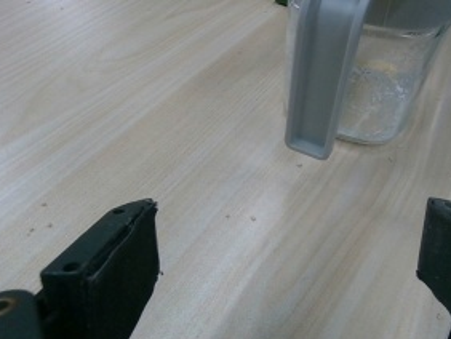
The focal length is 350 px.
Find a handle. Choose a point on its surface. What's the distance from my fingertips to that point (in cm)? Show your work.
Where the fingertips would meet: pixel (291, 215), depth ≈ 11.4 cm
Handle: pixel (331, 18), depth ≈ 11.7 cm
Ahead = object depth − fingertip depth = 11.7 − 11.4 = 0.3 cm
Right of the fingertips ≈ 1.4 cm
Down from the fingertips ≈ -6.6 cm
Total distance = √(ahead² + right² + down²) = √(0.3² + 1.4² + (-6.6)²) = 6.8 cm
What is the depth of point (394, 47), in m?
0.146
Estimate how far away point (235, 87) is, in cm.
22.4
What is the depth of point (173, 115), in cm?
20.8
